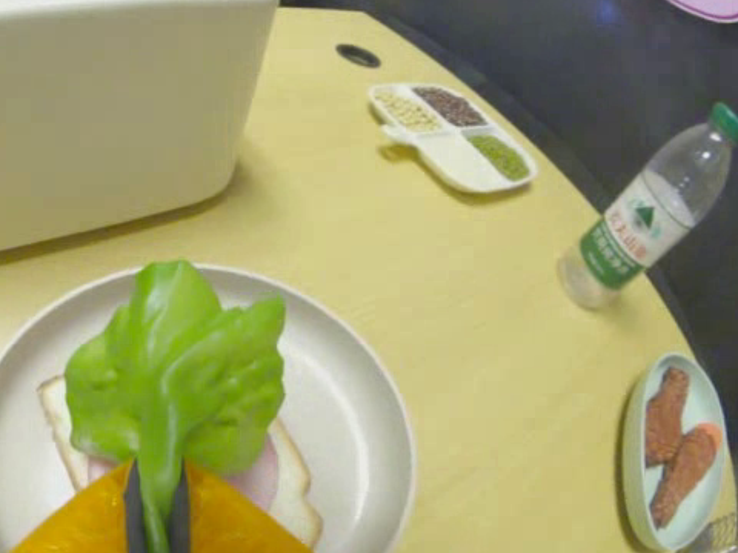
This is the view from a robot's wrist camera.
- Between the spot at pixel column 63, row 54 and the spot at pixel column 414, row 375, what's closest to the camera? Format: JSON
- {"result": "spot at pixel column 63, row 54"}
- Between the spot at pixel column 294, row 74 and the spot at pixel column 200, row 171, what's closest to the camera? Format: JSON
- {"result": "spot at pixel column 200, row 171"}
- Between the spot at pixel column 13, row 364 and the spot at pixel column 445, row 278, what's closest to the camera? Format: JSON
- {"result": "spot at pixel column 13, row 364"}
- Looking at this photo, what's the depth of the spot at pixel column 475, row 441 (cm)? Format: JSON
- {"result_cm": 28.6}
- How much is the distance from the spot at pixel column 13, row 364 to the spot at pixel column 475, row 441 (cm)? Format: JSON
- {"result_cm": 25.4}
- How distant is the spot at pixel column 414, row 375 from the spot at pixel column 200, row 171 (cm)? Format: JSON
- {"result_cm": 18.3}
